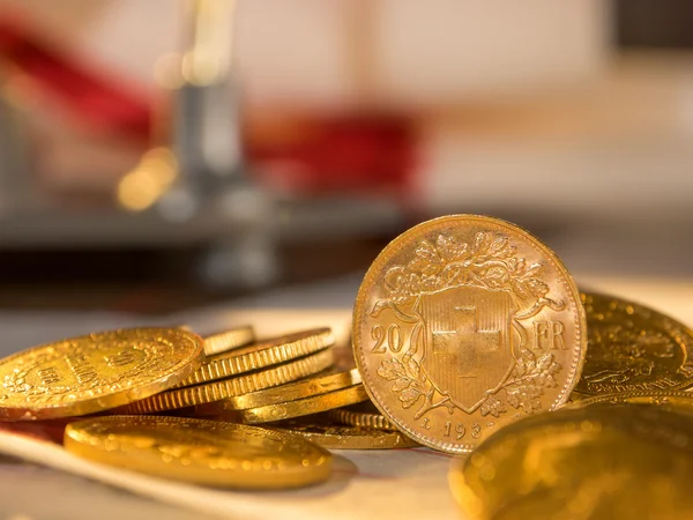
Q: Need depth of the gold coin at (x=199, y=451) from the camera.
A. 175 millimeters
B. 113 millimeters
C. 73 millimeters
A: B
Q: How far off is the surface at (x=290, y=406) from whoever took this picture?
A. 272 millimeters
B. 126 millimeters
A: B
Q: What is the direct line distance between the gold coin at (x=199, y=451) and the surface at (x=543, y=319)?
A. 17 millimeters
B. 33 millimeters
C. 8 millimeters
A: B
